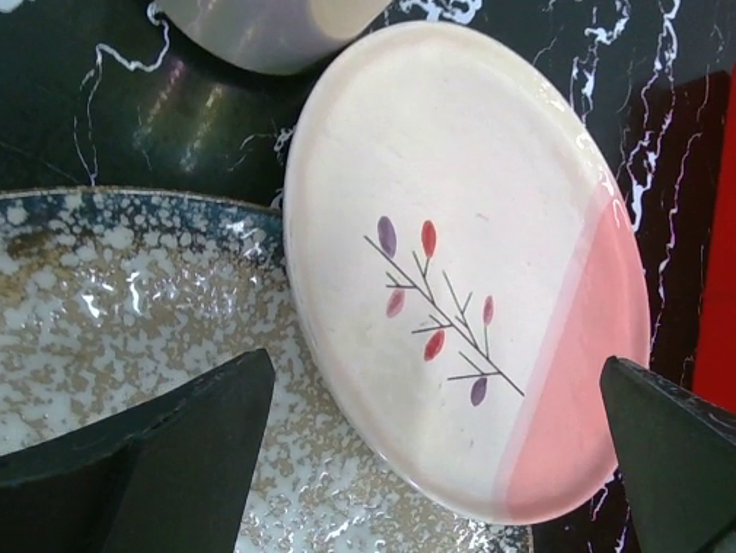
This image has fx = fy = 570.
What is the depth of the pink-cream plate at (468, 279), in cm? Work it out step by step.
True size ≈ 20.0 cm
Opposite edges: (399, 25), (532, 521)
Size in the image = √((532 − 399)² + (521 − 25)²) = 514 px
Depth = focal length × true size ÷ size in the image = 570 × 20.0 ÷ 514 = 22.2 cm
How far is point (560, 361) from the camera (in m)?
0.257
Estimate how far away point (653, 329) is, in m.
0.337
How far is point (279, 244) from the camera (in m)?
0.191
